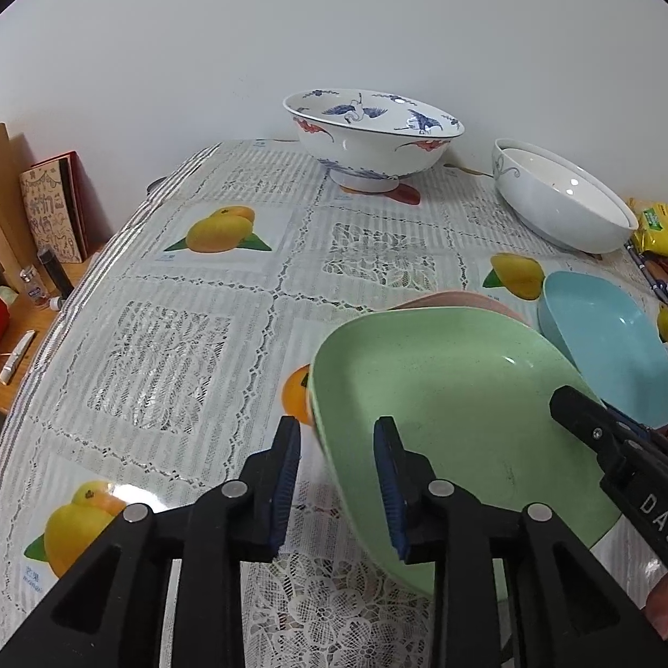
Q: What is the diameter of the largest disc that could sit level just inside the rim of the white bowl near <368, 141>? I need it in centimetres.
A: 16.7
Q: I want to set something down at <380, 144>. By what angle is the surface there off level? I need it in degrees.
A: 69
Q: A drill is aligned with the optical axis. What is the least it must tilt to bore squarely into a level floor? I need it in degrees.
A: 38
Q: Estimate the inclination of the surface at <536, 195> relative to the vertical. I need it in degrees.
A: 15
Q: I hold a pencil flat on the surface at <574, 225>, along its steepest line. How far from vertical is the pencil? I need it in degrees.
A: 22
